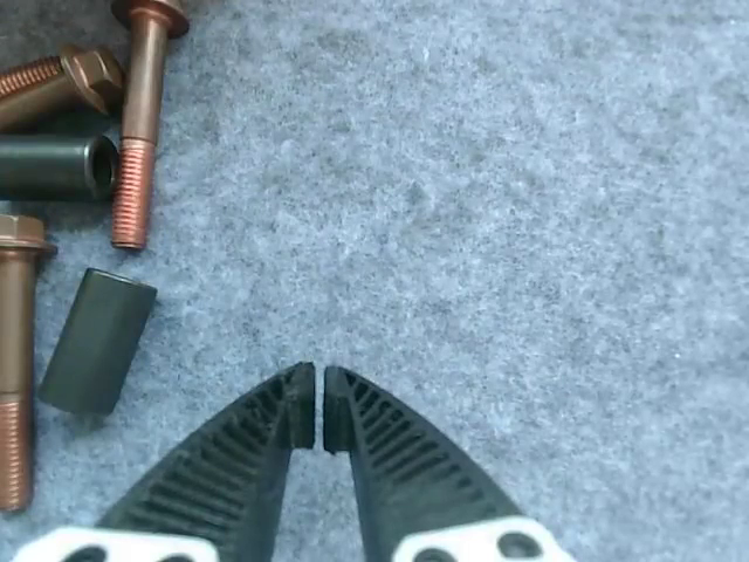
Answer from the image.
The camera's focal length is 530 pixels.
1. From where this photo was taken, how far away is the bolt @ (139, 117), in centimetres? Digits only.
14.5
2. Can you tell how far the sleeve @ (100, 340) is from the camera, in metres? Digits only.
0.138
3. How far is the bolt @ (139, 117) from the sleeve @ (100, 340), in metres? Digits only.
0.061
